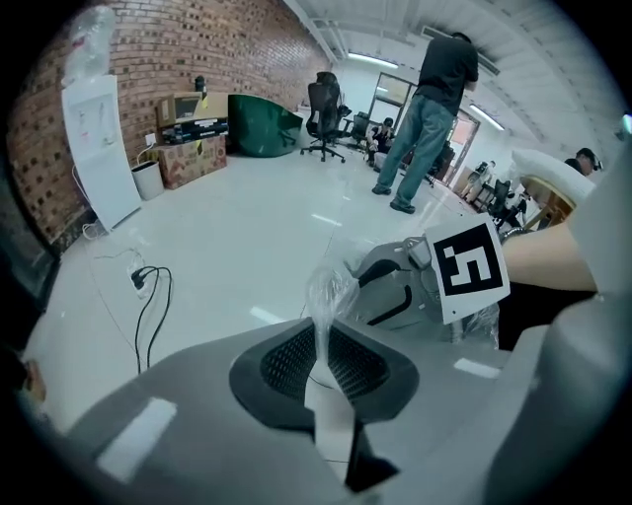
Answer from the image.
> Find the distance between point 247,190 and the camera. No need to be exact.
967 millimeters
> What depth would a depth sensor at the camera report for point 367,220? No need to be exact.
997 millimeters
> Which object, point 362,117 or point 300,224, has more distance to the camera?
point 362,117
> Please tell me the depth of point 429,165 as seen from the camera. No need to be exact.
942 millimeters
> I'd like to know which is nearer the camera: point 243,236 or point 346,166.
point 243,236
